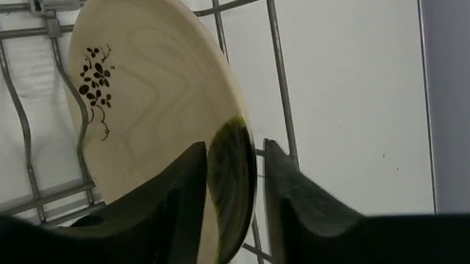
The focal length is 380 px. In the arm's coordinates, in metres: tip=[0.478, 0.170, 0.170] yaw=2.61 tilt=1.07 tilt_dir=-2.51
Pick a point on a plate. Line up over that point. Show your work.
Plate: pixel (152, 76)
Spot straight below the gripper: (234, 149)
Offset right in the picture ≈ -0.015 m
Offset up in the picture ≈ 0.033 m
Picture right, in the arm's axes = (cos(yaw), sin(yaw)) = (cos(2.61), sin(2.61)) = (-0.862, 0.507)
Picture up, in the arm's axes = (-sin(yaw), cos(yaw)) = (-0.507, -0.862)
Move = offset right × picture right + offset up × picture up = -0.015 × (-0.862, 0.507) + 0.033 × (-0.507, -0.862) = (-0.004, -0.036) m
Goal = tip + move = (0.478, 0.170) + (-0.004, -0.036) = (0.474, 0.134) m
Length of the move = √((-0.004)² + (-0.036)²) = 0.036 m
Lined up before the move (within 0.02 m)? 0.036 ≥ 0.02, so no
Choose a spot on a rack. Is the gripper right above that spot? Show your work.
Rack: pixel (42, 5)
Spot straight below the gripper: (234, 149)
Offset right in the picture ≈ -0.056 m
Offset up in the picture ≈ 0.080 m
Picture right, in the arm's axes = (cos(yaw), sin(yaw)) = (cos(2.61), sin(2.61)) = (-0.862, 0.507)
Picture up, in the arm's axes = (-sin(yaw), cos(yaw)) = (-0.507, -0.862)
Move = offset right × picture right + offset up × picture up = -0.056 × (-0.862, 0.507) + 0.080 × (-0.507, -0.862) = (0.008, -0.097) m
Goal = tip + move = (0.478, 0.170) + (0.008, -0.097) = (0.486, 0.073) m
Length of the move = √(0.008² + (-0.097)²) = 0.097 m
Lined up (within 0.02 m)? 0.097 ≥ 0.02, so no
